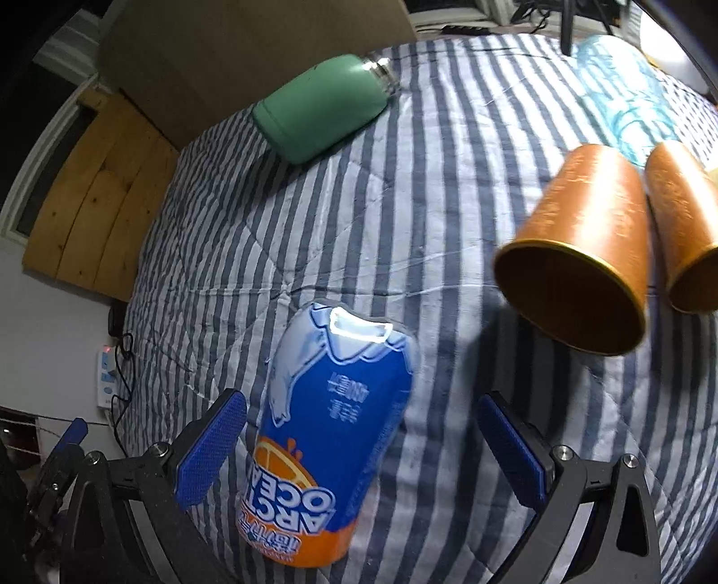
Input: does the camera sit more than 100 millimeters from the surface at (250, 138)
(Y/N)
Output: Y.
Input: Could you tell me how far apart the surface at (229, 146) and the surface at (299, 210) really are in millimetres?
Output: 223
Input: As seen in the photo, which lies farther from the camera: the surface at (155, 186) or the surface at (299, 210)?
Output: surface at (155, 186)
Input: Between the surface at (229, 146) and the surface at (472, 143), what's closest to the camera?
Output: surface at (472, 143)
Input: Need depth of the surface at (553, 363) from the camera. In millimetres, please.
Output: 109
